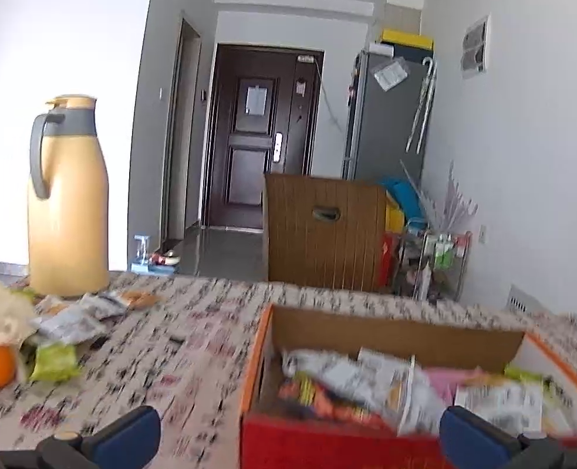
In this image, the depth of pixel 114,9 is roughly 244 centimetres.
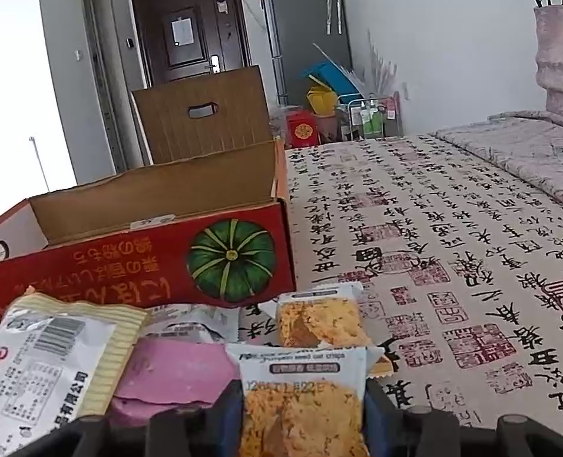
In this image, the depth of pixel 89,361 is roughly 19 centimetres.
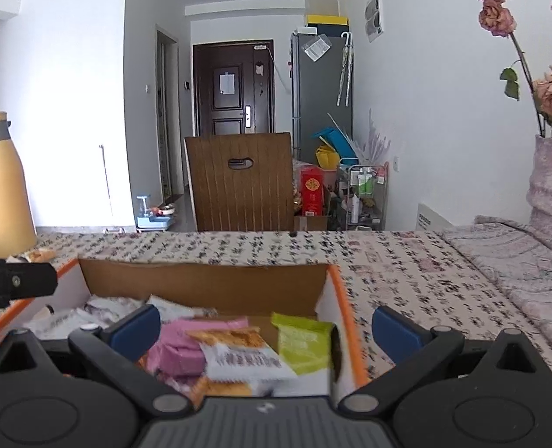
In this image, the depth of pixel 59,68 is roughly 219 centimetres.
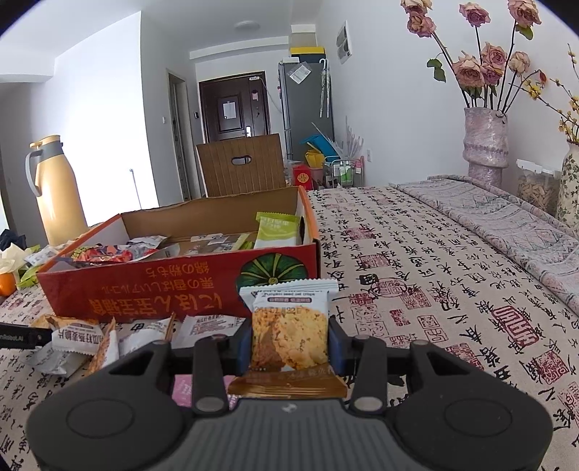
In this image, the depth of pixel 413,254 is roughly 32 centimetres.
